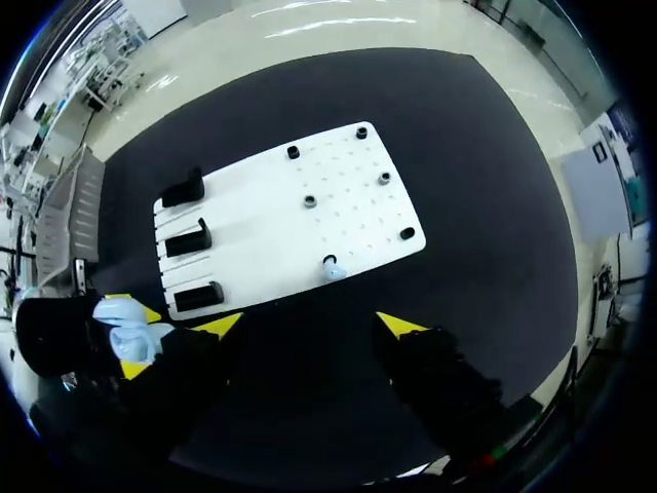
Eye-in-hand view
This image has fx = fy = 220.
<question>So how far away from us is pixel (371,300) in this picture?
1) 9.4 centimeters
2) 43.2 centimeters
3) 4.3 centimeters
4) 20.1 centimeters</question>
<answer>4) 20.1 centimeters</answer>
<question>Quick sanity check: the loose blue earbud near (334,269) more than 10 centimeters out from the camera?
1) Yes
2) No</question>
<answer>1) Yes</answer>
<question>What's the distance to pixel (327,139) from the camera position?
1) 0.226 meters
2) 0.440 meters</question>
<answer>1) 0.226 meters</answer>
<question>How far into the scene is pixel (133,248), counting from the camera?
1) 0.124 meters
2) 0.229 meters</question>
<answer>2) 0.229 meters</answer>
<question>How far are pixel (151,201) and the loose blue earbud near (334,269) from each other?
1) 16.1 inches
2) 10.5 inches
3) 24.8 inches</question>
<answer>2) 10.5 inches</answer>
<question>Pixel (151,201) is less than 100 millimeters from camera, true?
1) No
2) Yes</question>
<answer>1) No</answer>
